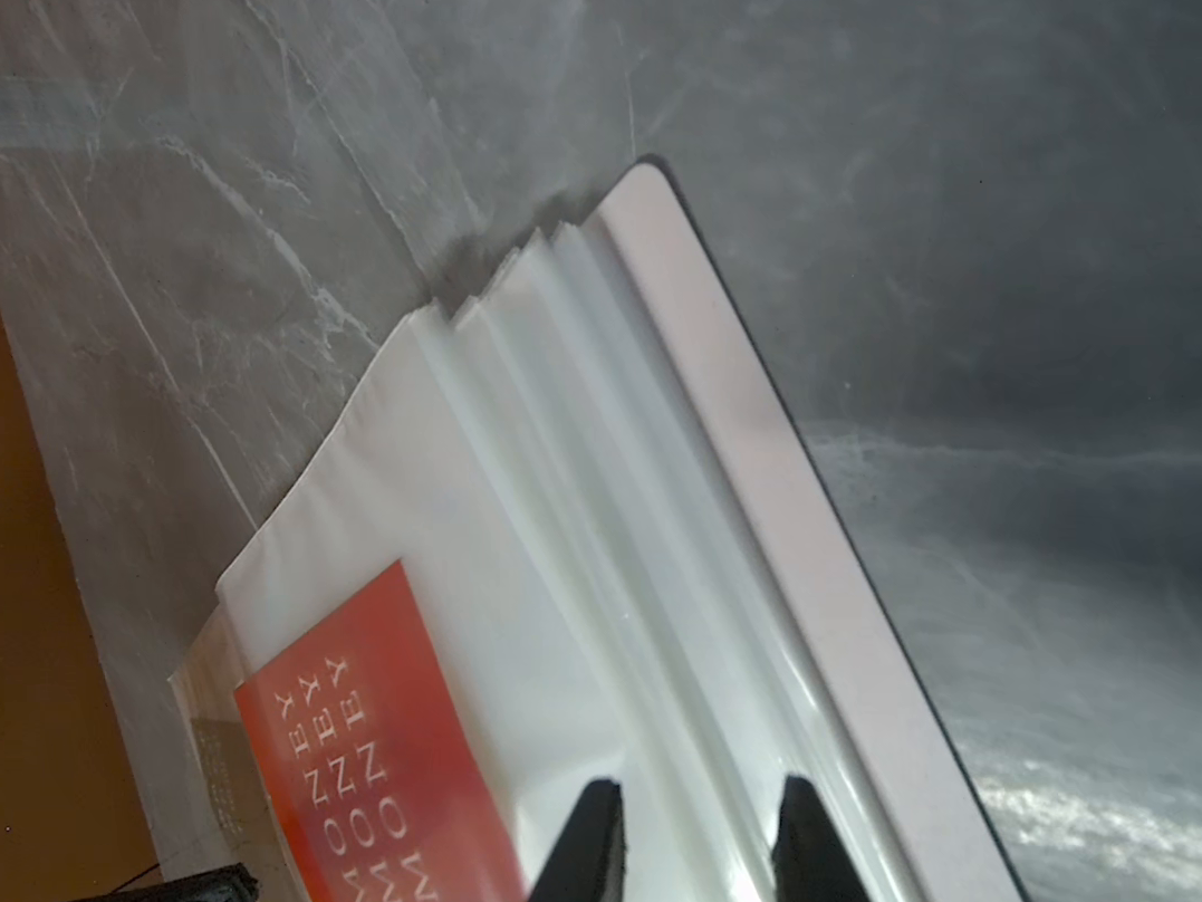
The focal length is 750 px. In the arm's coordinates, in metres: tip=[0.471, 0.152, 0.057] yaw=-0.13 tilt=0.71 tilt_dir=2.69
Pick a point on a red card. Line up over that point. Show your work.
Red card: at (387, 814)
Spot straight below the gripper: (867, 656)
Offset right in the picture ≈ -0.150 m
Offset up in the picture ≈ -0.106 m
Picture right, in the arm's axes = (cos(yaw), sin(yaw)) = (cos(-0.13), sin(-0.13)) = (0.992, -0.130)
Picture up, in the arm's axes = (-sin(yaw), cos(yaw)) = (0.130, 0.992)
Move = offset right * picture right + offset up * picture up = -0.150 * (0.992, -0.130) + (-0.106) * (0.130, 0.992) = (-0.163, -0.086) m
Target = tip + move = (0.471, 0.152) + (-0.163, -0.086) = (0.308, 0.066) m
Distance to move = sqrt((-0.163)^2 + (-0.086)^2) = 0.184 m
Already lined up (within 0.02 m)? 0.184 >= 0.02, so no
